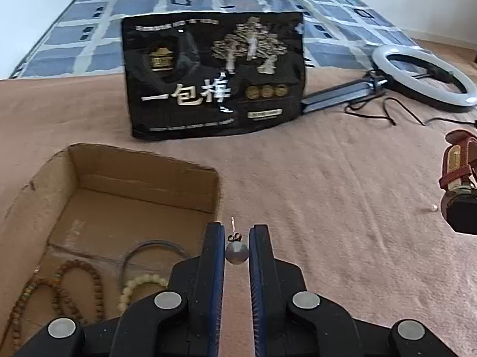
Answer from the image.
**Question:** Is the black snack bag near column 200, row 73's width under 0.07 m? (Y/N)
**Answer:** N.

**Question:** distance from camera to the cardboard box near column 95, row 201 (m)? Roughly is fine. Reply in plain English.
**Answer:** The cardboard box near column 95, row 201 lies at roughly 0.34 m from the camera.

